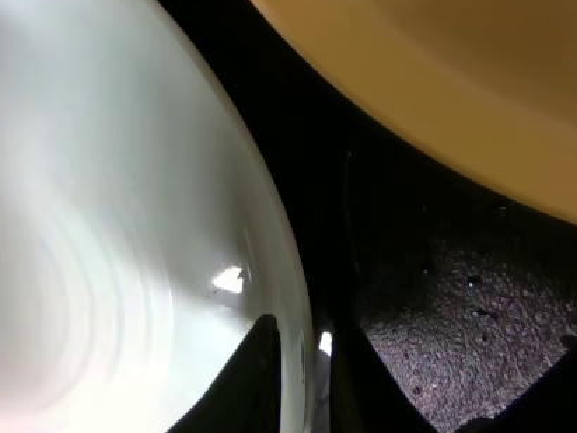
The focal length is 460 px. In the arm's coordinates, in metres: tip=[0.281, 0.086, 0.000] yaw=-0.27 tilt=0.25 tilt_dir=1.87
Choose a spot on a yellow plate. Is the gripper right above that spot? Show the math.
Yellow plate: at (528, 65)
Where the gripper would land: (299, 350)
Offset right in the picture ≈ 0.036 m
Offset up in the picture ≈ 0.058 m
Picture right, in the arm's axes = (cos(yaw), sin(yaw)) = (cos(-0.27), sin(-0.27)) = (0.964, -0.267)
Picture up, in the arm's axes = (-sin(yaw), cos(yaw)) = (0.267, 0.964)
Move = offset right · picture right + offset up · picture up = 0.036 · (0.964, -0.267) + 0.058 · (0.267, 0.964) = (0.050, 0.046) m
New position = tip + move = (0.281, 0.086) + (0.050, 0.046) = (0.331, 0.132) m
Distance to move = √(0.050² + 0.046²) = 0.068 m
Lined up (within 0.02 m)? 0.068 ≥ 0.02, so no
